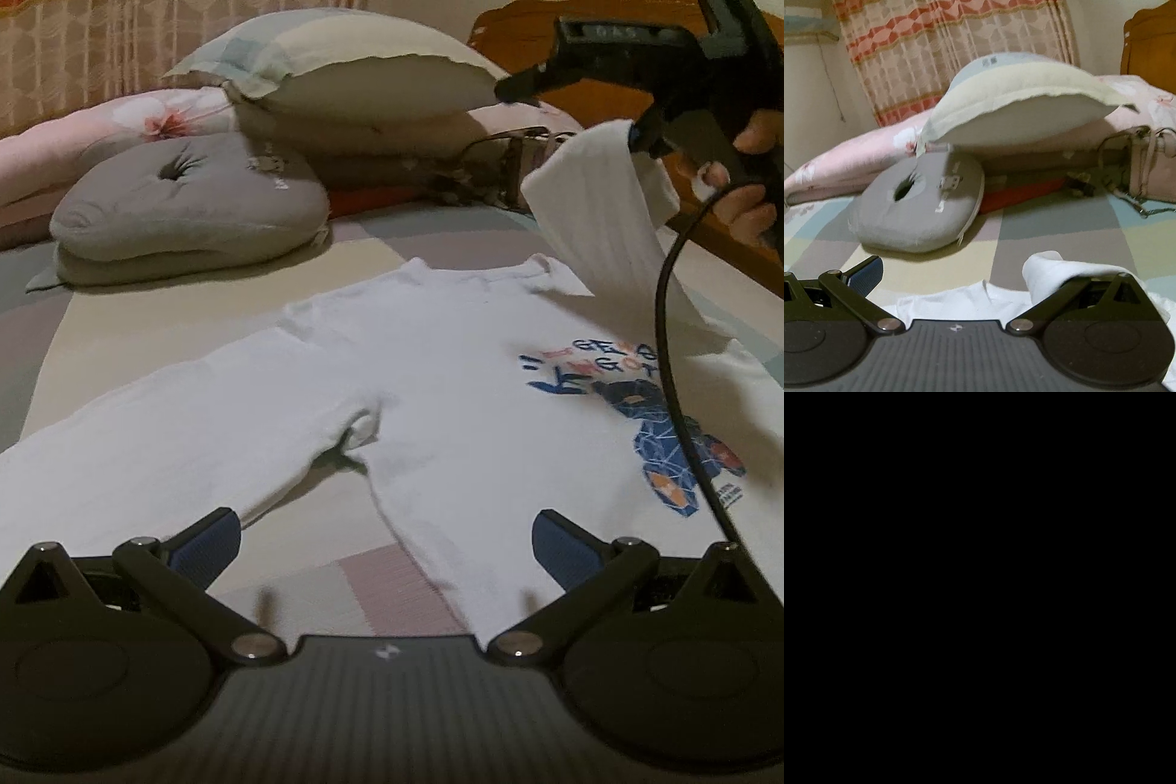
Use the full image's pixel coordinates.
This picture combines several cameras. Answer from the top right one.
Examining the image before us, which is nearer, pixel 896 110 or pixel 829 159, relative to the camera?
pixel 829 159

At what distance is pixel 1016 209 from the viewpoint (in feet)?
1.572

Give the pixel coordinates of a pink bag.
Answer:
(1162, 172)

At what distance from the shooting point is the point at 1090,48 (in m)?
1.622

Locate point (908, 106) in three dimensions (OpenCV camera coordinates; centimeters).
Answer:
(-73.0, -95.6, 216.6)

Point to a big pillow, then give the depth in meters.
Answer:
[1024, 98], 0.345 meters

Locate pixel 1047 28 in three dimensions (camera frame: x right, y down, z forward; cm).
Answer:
(66.8, -154.1, 158.0)

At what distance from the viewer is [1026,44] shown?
5.599 feet

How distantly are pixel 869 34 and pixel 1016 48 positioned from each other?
1566 mm

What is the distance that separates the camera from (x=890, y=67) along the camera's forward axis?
76.97 inches

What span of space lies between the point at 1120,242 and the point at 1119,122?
0.309 meters

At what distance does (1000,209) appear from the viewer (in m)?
0.491

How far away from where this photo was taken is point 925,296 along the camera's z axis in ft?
1.044

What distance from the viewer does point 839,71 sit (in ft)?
6.365

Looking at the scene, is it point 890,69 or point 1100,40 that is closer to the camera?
point 1100,40

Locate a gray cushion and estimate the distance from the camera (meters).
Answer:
[918, 208], 0.433 meters

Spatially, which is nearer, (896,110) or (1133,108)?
(1133,108)

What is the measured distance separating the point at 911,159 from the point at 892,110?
199.1 centimetres

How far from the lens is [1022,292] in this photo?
0.295 m

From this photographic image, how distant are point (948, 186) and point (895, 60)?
2148mm
